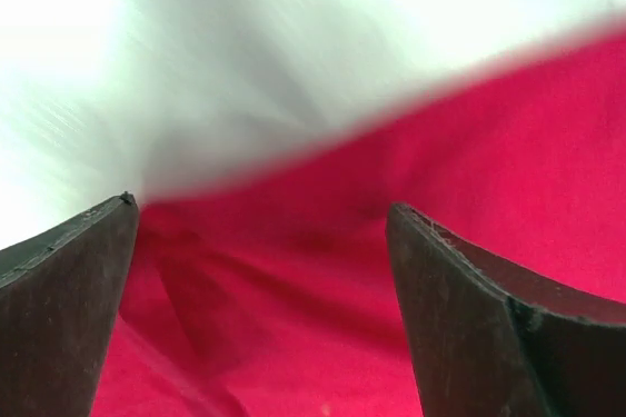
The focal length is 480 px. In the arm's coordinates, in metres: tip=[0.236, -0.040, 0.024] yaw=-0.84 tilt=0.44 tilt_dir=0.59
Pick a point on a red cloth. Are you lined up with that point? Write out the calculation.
Red cloth: pixel (574, 161)
Spot straight below the gripper: (257, 187)
Gap right in the image ≈ 0.107 m
Gap up in the image ≈ 0.007 m
Image right, in the arm's axes = (cos(yaw), sin(yaw)) = (cos(-0.84), sin(-0.84)) = (0.667, -0.745)
Image up, in the arm's axes = (-sin(yaw), cos(yaw)) = (0.745, 0.667)
Move = gap right × image right + gap up × image up = 0.107 × (0.667, -0.745) + 0.007 × (0.745, 0.667) = (0.077, -0.075) m
Target = tip + move = (0.236, -0.040) + (0.077, -0.075) = (0.313, -0.115) m
Length of the move = √(0.077² + (-0.075)²) = 0.107 m
Lined up (within 0.02 m)? 0.107 ≥ 0.02, so no
